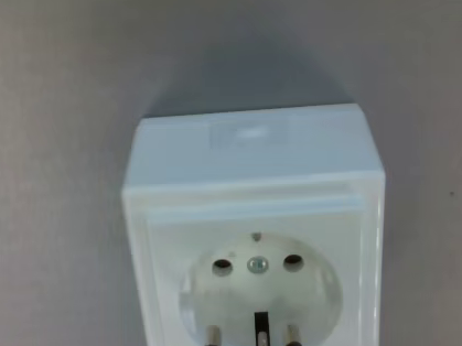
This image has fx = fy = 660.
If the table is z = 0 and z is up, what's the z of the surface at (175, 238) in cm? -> 4.9 centimetres
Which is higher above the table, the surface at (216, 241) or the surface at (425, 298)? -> the surface at (216, 241)
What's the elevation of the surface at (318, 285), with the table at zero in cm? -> 3.9 centimetres
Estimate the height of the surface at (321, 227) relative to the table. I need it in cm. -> 4.9 centimetres
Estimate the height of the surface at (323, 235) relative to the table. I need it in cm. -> 4.9 centimetres
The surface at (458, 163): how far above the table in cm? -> 0.0 centimetres
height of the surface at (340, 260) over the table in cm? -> 5.0 centimetres
